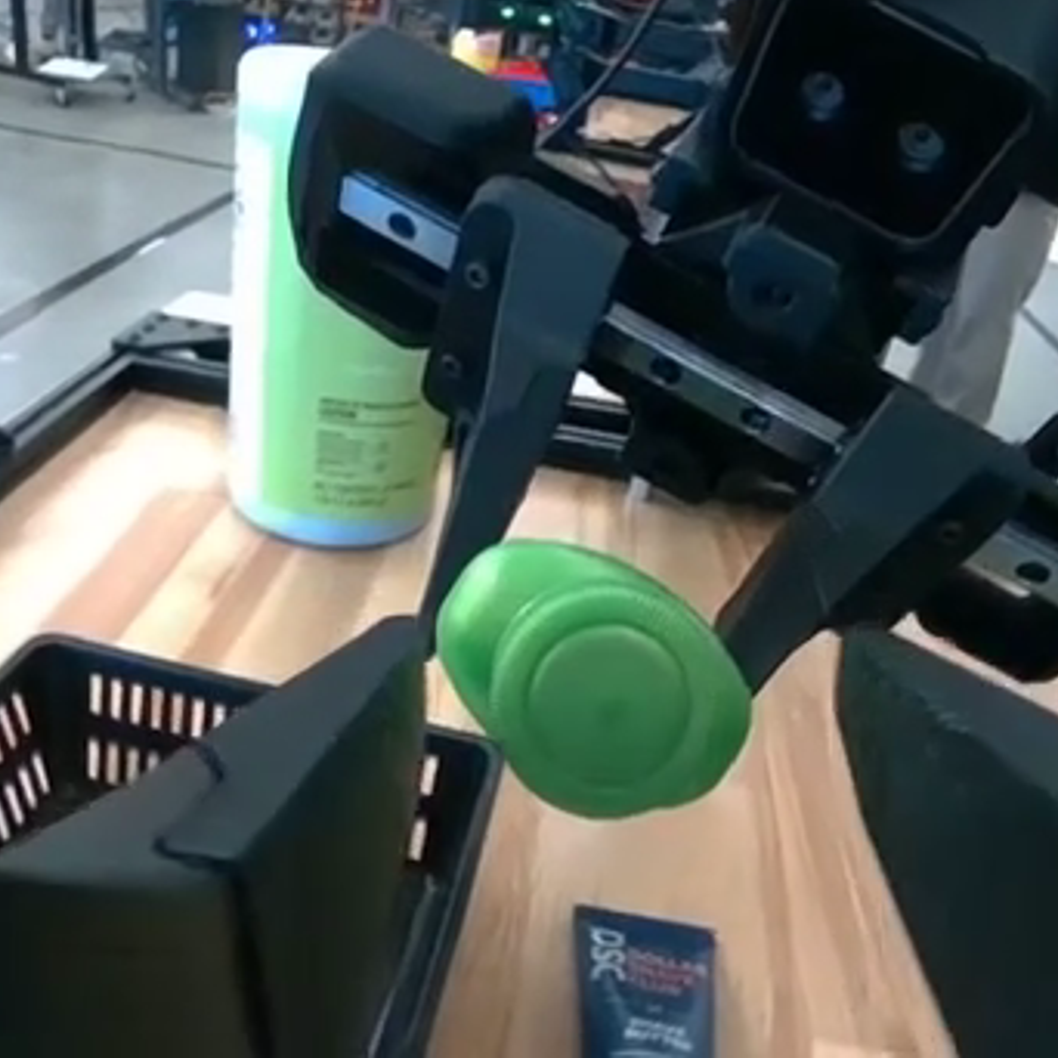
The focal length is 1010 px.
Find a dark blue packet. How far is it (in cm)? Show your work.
Location: (641, 954)
Edges: (580, 982), (713, 982)
Size in the image = 713 - 580 = 133 px
Physical size ~ 4.0 cm
Depth = focal length * physical size / size in the image = 1010 * 4.0 / 133 = 30.4 cm
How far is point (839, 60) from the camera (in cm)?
16.6
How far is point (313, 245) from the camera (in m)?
0.213
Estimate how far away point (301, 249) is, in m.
0.217
